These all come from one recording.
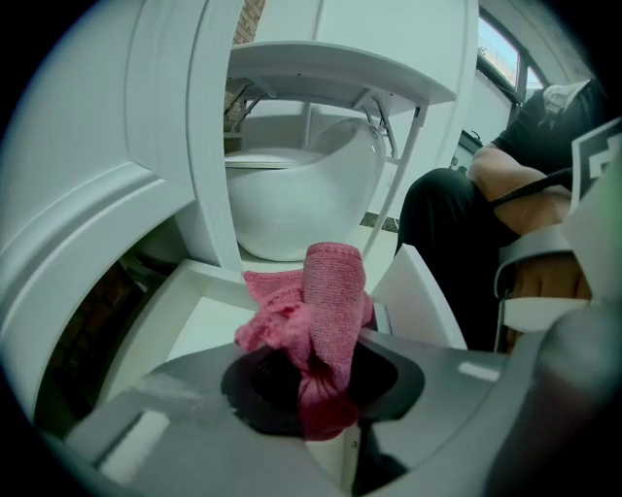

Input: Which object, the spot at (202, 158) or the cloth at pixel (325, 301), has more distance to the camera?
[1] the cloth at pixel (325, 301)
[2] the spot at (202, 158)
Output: [2]
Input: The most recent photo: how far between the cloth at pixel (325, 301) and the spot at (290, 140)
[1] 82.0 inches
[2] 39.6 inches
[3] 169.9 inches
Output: [2]
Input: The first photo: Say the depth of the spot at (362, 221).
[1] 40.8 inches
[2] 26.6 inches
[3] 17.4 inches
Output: [1]
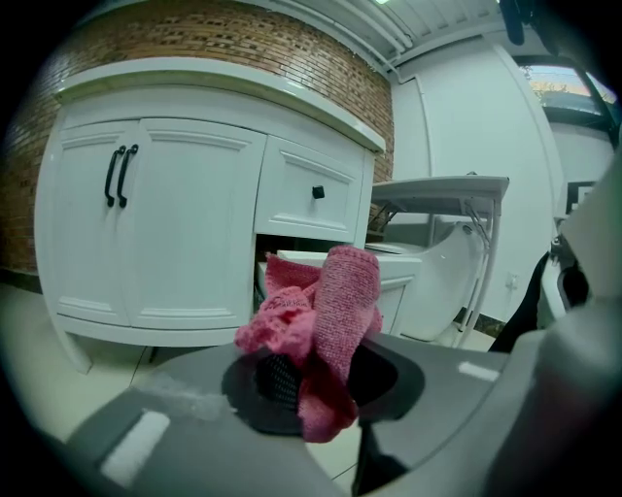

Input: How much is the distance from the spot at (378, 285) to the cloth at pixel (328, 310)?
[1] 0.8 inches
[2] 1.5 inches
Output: [2]
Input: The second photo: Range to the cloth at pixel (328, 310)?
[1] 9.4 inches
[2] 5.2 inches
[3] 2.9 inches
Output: [3]
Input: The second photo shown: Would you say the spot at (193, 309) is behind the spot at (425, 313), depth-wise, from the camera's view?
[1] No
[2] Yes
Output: [1]
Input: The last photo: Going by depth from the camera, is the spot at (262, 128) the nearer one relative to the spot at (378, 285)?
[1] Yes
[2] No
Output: [2]
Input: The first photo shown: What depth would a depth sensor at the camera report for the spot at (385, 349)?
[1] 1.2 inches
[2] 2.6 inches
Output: [2]
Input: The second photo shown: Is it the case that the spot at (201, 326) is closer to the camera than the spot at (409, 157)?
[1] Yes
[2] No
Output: [1]
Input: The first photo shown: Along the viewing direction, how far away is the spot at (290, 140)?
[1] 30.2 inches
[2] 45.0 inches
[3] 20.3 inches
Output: [1]
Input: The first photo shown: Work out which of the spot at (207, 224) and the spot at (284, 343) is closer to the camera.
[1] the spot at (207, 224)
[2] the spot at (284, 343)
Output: [2]
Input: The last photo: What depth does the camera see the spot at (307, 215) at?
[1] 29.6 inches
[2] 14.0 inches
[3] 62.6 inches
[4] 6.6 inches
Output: [2]
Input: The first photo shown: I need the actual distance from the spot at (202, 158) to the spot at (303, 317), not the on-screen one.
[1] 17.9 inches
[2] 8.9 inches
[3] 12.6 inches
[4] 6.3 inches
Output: [4]
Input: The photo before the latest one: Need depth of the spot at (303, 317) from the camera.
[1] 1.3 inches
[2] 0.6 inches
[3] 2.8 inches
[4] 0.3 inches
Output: [3]
